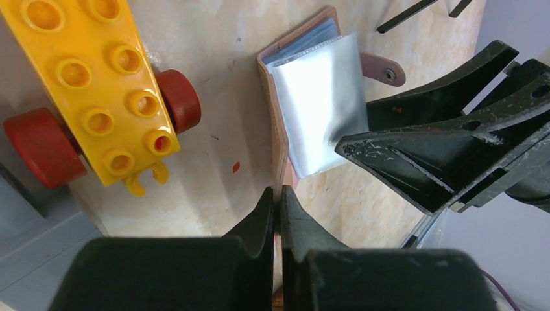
The distance from the camera to point (160,32) is 12.4 cm.
The camera is separated from point (364,157) by 19.3 cm.
The z-distance from the camera to point (54,282) is 9.6 cm.
Between point (240,196) and point (168,48), the greater distance from the camera belongs to point (240,196).
